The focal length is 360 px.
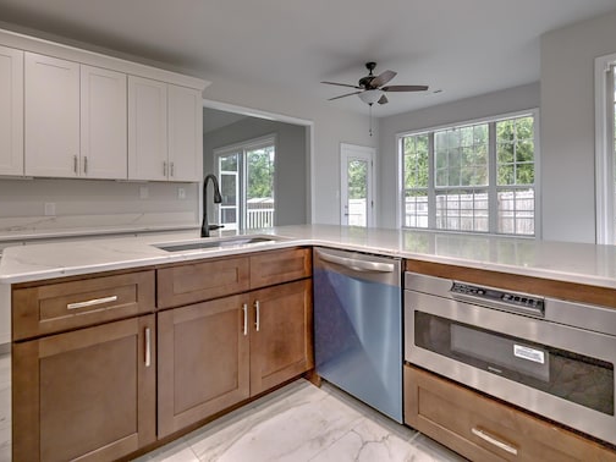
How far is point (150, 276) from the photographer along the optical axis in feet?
4.78

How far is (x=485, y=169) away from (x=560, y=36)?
2.15 meters

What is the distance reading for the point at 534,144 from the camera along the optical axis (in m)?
4.56

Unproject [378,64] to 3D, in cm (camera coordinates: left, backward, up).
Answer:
(-78, -389, 184)

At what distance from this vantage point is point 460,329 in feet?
4.69

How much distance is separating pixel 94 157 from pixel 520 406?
11.3 feet

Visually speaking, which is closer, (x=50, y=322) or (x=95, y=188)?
(x=50, y=322)

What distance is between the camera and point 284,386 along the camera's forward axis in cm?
214

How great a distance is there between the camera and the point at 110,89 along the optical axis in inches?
125

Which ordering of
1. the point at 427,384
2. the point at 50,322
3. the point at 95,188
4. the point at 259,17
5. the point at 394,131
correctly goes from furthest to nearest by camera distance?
the point at 394,131 → the point at 95,188 → the point at 259,17 → the point at 427,384 → the point at 50,322

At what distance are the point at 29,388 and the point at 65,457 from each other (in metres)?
0.31

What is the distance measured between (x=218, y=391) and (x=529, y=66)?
15.0ft

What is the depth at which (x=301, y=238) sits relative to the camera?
203 cm

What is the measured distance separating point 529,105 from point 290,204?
11.9ft

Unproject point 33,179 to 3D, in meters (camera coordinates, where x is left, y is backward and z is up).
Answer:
(2.30, -3.08, 0.44)

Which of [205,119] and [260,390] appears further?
[205,119]

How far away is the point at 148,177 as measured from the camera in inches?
135

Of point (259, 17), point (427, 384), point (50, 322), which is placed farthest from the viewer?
point (259, 17)

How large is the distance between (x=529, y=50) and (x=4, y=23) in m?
4.74

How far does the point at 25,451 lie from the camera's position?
122cm

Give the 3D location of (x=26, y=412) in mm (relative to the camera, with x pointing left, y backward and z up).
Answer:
(934, -1217, -603)

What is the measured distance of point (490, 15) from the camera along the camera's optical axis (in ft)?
9.40

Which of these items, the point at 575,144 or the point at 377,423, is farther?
the point at 575,144
